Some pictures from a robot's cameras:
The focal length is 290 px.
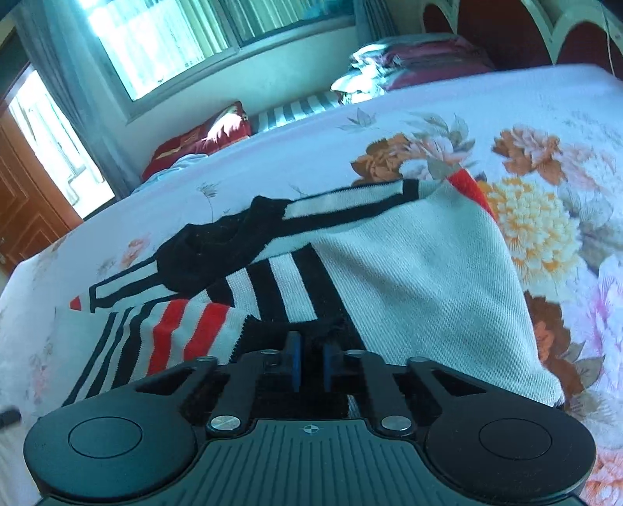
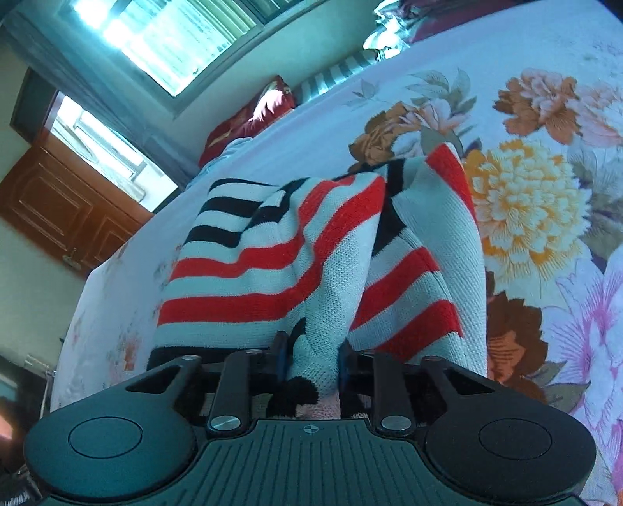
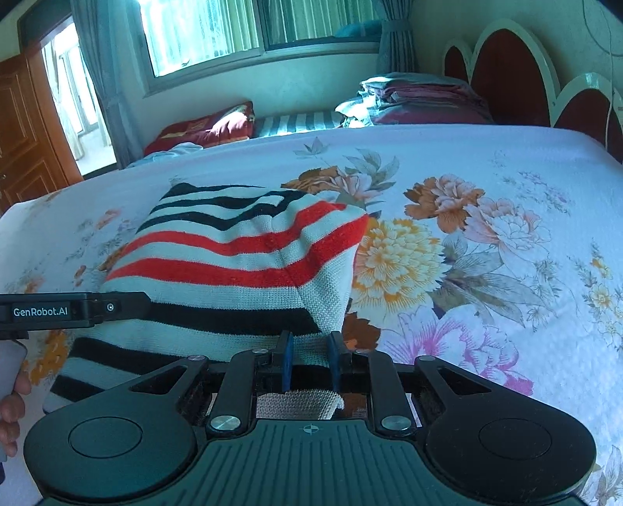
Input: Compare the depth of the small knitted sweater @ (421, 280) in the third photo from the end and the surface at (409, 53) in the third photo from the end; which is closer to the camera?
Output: the small knitted sweater @ (421, 280) in the third photo from the end
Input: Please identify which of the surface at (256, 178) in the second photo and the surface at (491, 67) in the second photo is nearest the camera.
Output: the surface at (491, 67) in the second photo
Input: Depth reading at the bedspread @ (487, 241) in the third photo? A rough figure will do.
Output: 10 in
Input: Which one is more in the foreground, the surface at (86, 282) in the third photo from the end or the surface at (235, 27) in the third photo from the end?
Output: the surface at (86, 282) in the third photo from the end
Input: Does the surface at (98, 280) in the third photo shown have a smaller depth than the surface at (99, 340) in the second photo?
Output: yes
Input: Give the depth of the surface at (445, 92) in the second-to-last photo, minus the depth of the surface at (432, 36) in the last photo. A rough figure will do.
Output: -39 in
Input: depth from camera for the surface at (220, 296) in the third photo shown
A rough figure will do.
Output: 7 in
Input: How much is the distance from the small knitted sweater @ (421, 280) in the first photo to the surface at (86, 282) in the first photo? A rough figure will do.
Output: 18 in
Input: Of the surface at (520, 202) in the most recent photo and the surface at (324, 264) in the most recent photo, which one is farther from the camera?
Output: the surface at (520, 202) in the most recent photo
